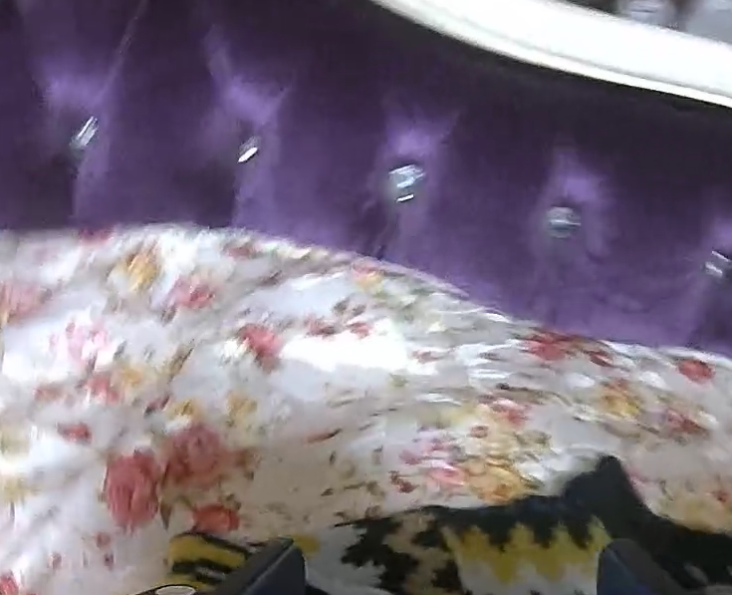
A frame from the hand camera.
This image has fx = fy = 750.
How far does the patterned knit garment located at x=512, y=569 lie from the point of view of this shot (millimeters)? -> 222 mm.
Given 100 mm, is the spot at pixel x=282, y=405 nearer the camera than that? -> No.
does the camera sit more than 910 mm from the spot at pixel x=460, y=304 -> No.
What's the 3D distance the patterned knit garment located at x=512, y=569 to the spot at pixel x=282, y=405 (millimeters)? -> 108 mm.
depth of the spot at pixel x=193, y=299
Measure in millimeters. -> 341 mm.
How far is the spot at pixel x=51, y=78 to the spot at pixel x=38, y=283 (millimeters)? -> 131 mm.
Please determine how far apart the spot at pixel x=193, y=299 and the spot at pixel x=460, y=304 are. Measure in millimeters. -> 138 mm.
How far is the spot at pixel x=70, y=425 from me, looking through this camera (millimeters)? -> 251 mm.
